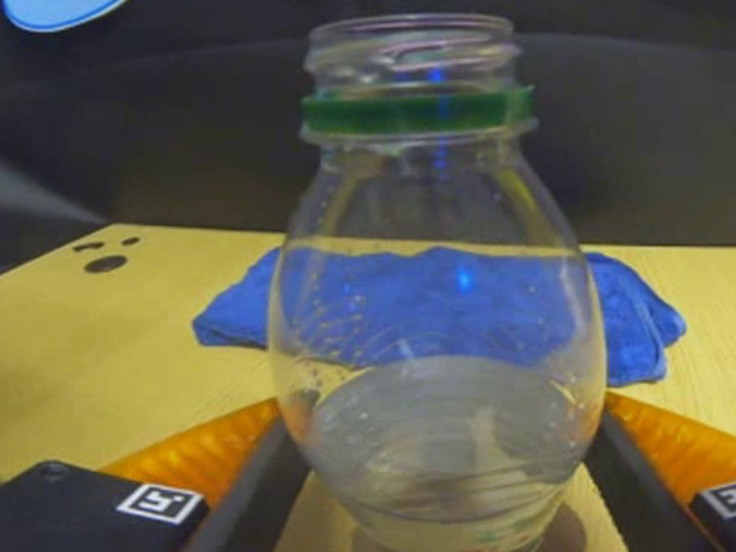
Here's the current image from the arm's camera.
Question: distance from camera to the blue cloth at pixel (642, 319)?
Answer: 311mm.

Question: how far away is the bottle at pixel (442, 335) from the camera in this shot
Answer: 85mm.

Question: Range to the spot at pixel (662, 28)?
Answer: 340mm.

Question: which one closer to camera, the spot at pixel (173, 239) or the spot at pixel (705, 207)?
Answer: The spot at pixel (705, 207).

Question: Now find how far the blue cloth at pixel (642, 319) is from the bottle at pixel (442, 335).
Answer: 286mm.

